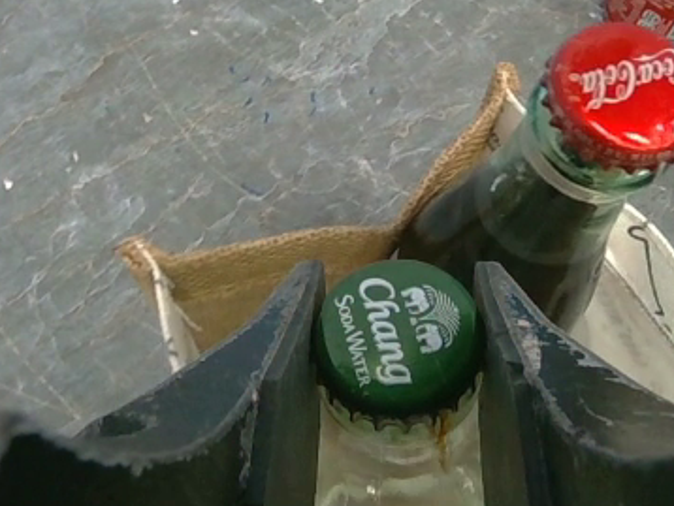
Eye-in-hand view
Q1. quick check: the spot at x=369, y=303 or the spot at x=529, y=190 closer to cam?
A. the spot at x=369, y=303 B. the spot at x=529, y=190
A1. A

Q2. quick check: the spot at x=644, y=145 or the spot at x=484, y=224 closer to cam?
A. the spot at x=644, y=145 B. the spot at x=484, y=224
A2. A

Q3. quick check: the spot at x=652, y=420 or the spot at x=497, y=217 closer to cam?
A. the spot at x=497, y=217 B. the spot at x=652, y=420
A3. B

